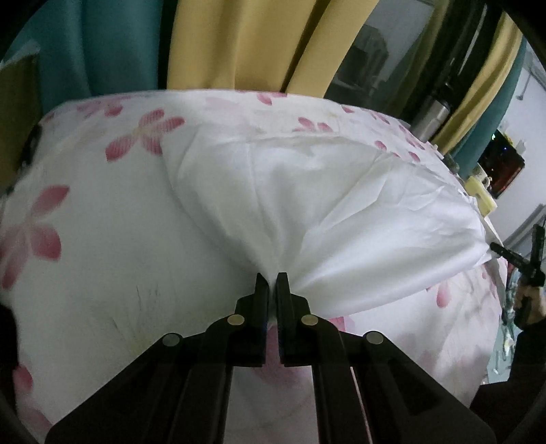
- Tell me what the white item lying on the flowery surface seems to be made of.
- It seems to be made of soft fabric.
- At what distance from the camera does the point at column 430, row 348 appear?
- 12.4 cm.
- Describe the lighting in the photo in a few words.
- Dim, with soft shadows.
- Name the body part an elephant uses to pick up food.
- An elephant picks up food with its trunk.
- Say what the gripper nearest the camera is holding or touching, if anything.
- It is pinching a piece of white cloth.
